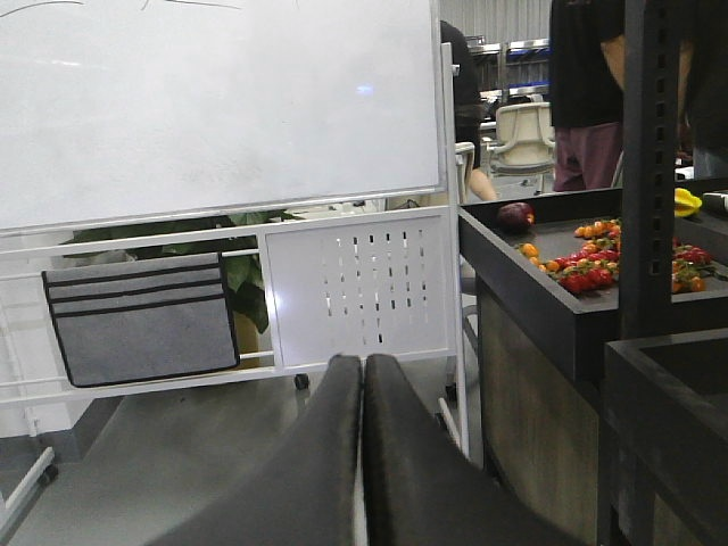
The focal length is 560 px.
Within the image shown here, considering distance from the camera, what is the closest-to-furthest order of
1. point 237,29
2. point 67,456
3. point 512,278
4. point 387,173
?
point 512,278 → point 237,29 → point 387,173 → point 67,456

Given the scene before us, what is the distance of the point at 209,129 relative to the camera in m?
1.238

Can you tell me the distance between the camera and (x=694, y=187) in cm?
137.7

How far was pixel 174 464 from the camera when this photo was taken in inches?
70.05

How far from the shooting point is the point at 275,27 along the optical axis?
1.193 m

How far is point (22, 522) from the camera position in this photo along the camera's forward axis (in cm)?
157.1

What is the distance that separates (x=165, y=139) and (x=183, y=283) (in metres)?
0.330

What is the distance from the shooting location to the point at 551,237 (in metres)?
1.322

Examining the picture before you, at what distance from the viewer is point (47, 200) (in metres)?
1.252

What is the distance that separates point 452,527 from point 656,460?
1.936ft

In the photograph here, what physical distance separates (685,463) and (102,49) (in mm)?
1225

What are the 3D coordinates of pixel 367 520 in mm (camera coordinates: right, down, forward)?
(1, 49, 106)

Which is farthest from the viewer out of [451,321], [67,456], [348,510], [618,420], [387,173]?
[67,456]

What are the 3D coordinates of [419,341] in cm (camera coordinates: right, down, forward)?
(14.8, 21.6, 142.4)

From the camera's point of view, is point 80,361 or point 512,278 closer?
point 512,278

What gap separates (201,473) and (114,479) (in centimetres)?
26.9

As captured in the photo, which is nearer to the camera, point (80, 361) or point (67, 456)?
point (80, 361)

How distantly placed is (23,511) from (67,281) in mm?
792

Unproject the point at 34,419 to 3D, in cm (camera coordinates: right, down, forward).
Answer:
(-102.5, 51.3, 179.4)

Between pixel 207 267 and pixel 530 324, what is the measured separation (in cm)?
74.8

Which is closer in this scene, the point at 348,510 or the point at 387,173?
the point at 348,510

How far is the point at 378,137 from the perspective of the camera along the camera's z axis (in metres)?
1.275

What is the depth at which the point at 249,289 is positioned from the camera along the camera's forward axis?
196.8cm
